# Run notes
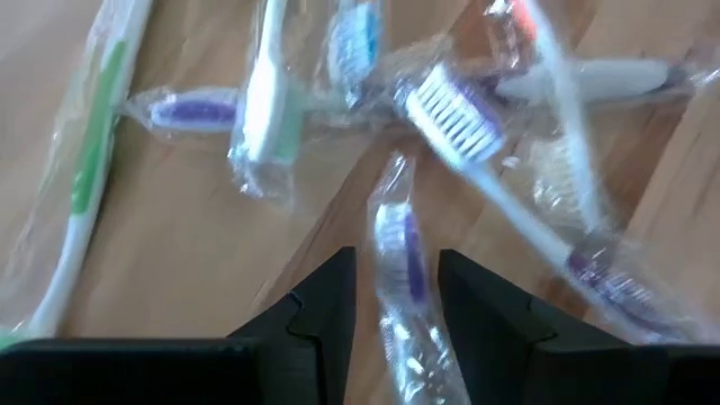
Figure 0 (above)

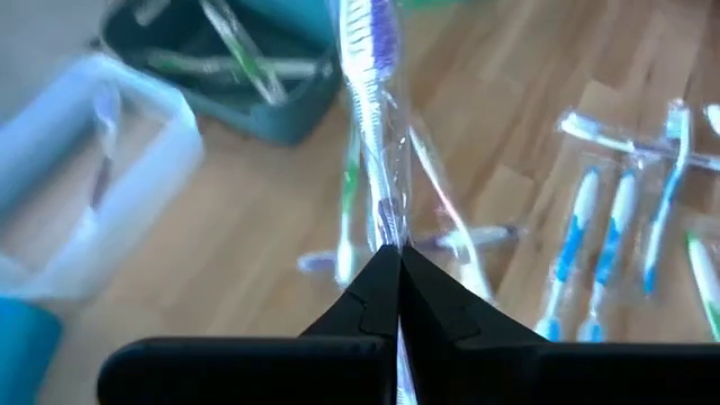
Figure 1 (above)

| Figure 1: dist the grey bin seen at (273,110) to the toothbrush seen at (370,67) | 207 mm. |
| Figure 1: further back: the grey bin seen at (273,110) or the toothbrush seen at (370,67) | The grey bin. |
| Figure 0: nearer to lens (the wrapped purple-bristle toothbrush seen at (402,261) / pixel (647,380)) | Pixel (647,380). |
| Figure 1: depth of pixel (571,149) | 345 mm. |
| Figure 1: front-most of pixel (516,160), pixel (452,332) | Pixel (452,332). |
